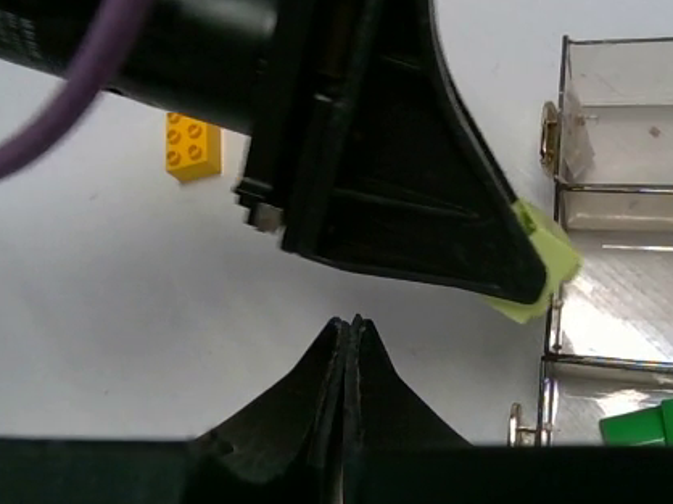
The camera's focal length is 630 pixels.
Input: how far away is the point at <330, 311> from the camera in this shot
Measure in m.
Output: Approximately 0.375 meters.
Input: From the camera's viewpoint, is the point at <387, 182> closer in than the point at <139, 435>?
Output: Yes.
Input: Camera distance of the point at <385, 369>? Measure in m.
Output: Approximately 0.110 meters.
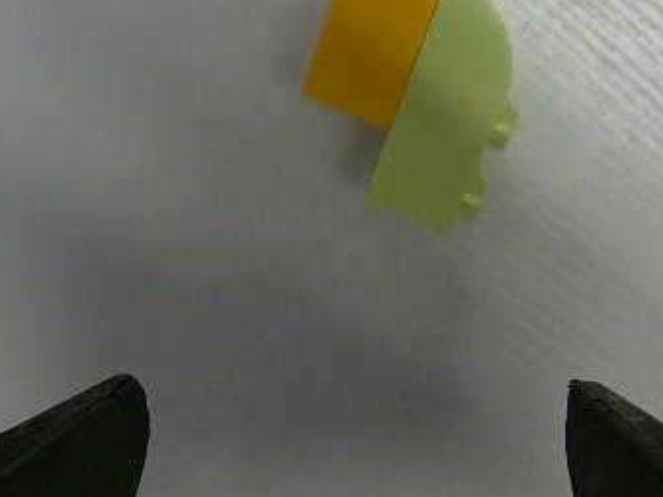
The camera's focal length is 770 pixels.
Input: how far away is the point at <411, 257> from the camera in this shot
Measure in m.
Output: Approximately 0.194 meters.
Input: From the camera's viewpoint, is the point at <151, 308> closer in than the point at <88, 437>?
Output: No.
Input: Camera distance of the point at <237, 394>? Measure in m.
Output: Approximately 0.212 meters.
